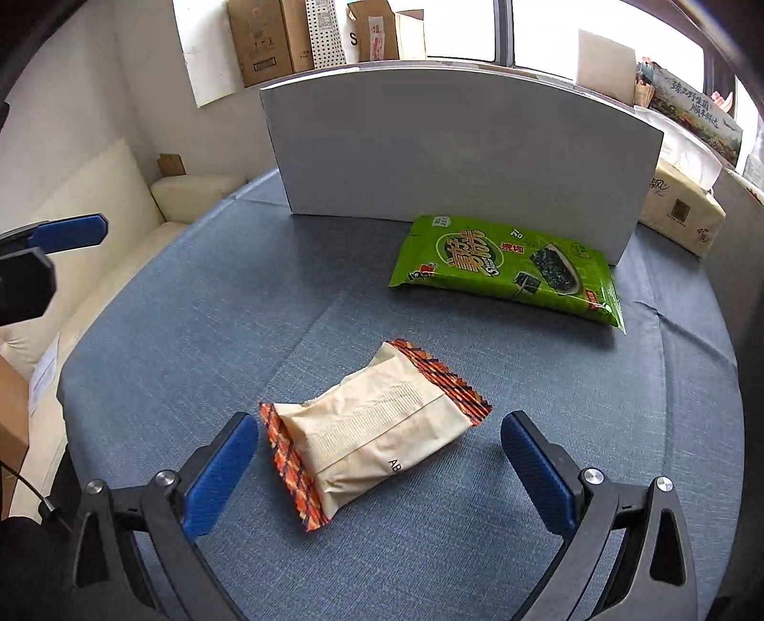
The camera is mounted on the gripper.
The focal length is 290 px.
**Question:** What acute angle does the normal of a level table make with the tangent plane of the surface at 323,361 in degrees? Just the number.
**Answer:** 90

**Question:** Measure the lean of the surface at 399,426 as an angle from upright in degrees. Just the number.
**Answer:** 79

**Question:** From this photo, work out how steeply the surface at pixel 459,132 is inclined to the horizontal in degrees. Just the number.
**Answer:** 89

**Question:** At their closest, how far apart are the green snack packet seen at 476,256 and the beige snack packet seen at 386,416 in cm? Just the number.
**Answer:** 3.6

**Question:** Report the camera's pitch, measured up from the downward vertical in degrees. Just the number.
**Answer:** 41

